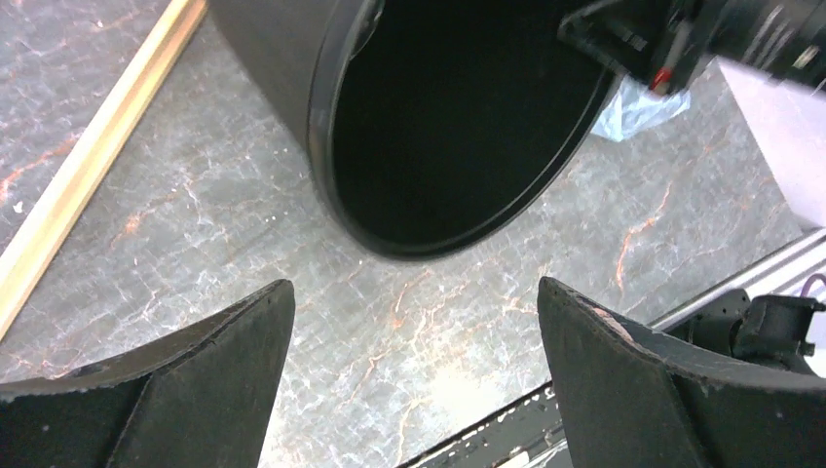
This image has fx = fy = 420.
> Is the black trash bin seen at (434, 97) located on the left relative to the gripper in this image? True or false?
false
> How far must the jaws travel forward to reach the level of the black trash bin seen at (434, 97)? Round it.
23 centimeters
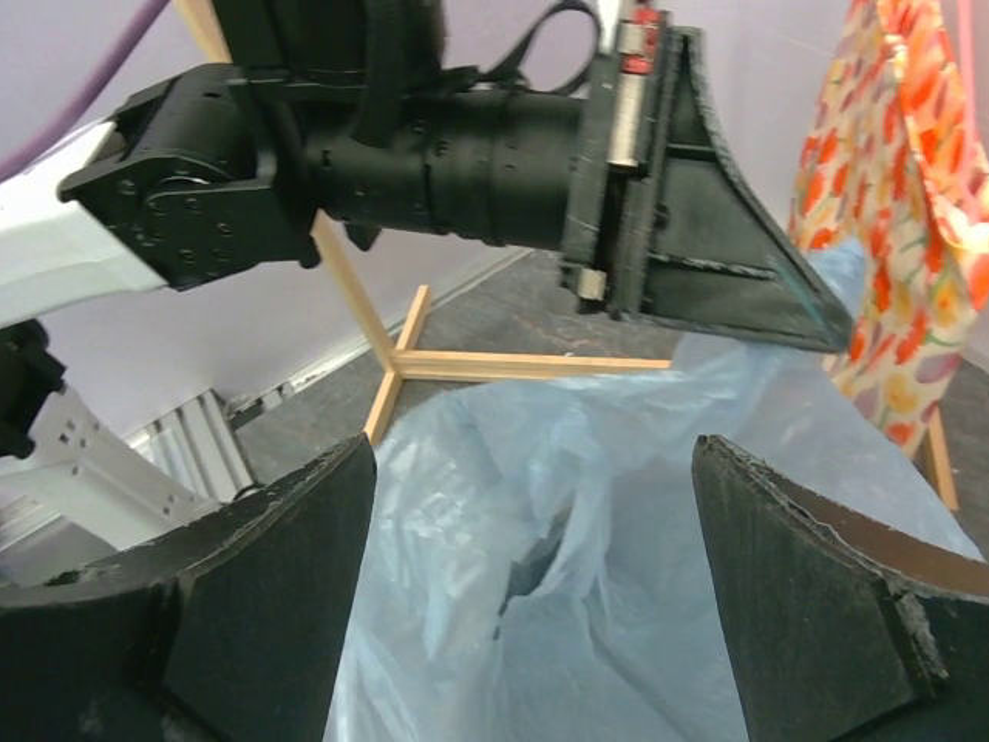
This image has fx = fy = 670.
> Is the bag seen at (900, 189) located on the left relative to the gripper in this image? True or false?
false
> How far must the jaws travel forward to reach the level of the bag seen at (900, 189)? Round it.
25 centimeters
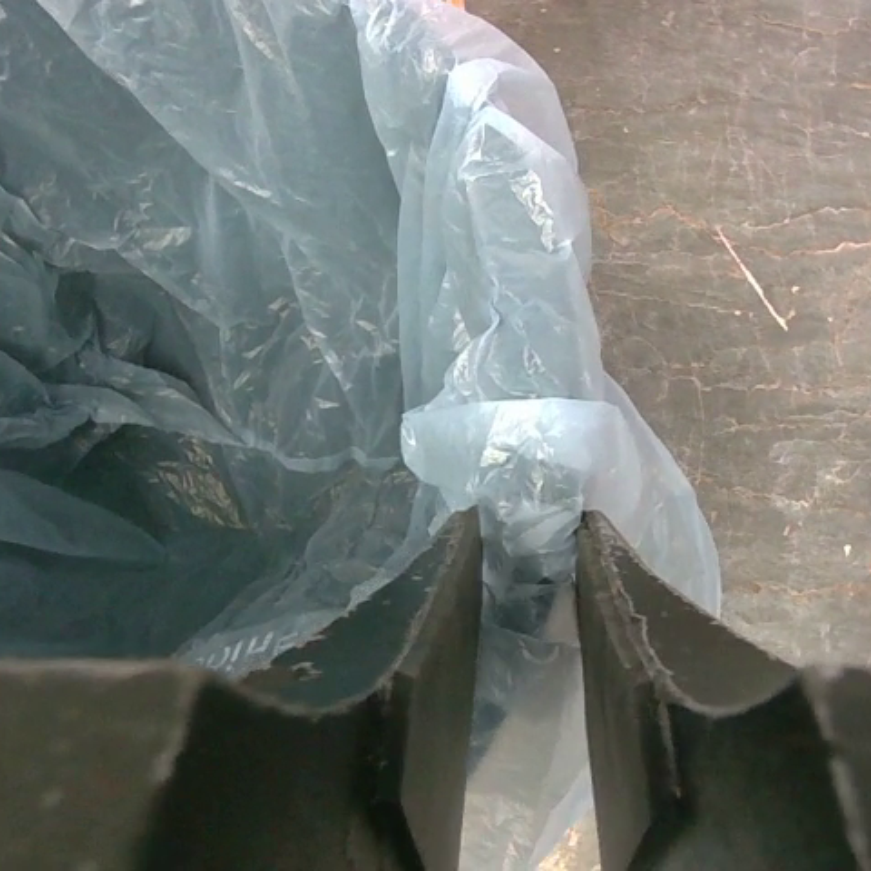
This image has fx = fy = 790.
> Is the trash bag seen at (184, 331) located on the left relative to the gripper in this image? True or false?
true
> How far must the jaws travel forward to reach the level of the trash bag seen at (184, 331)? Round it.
14 centimeters
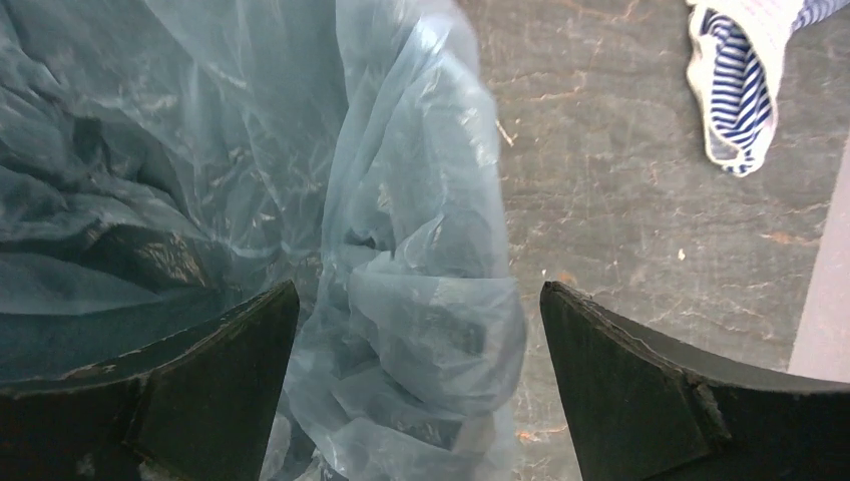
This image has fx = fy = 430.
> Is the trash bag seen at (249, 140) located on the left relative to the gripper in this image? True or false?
true
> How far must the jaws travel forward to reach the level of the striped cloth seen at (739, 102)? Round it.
29 centimeters
